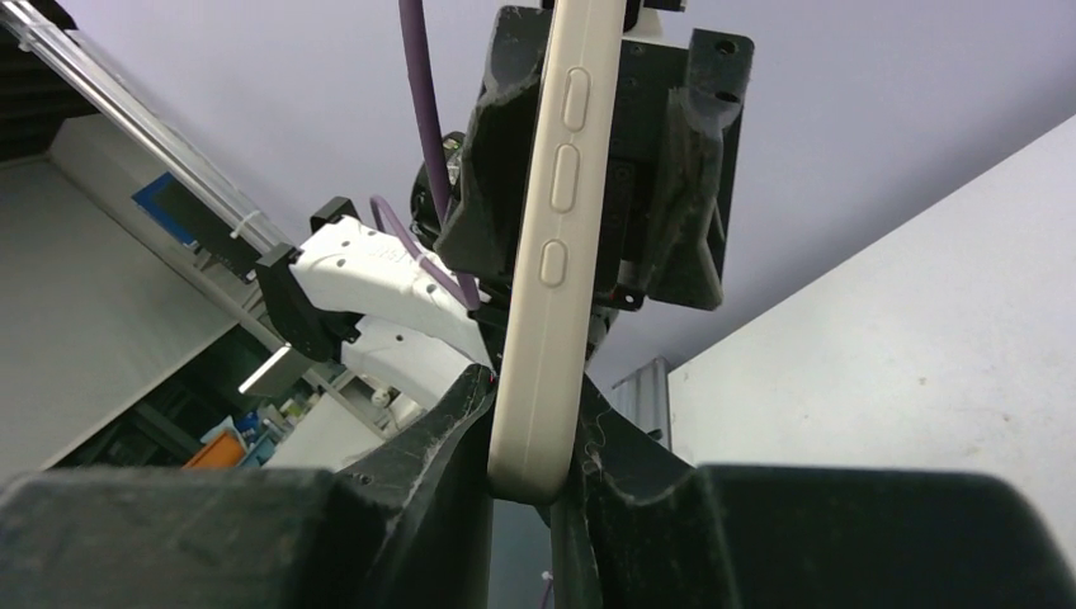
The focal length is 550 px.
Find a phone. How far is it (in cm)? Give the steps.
Pixel: (536, 411)
Opposite edges: (519, 243), (596, 254)
Span in the image = √((596 − 519)² + (254 − 243)²) = 78 px
Physical span ≈ 1.3 cm
Depth = focal length × physical span ÷ span in the image = 550 × 1.3 ÷ 78 = 9.2 cm
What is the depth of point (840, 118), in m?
0.600
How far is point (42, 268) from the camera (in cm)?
285.6
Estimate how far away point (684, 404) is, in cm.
65.9
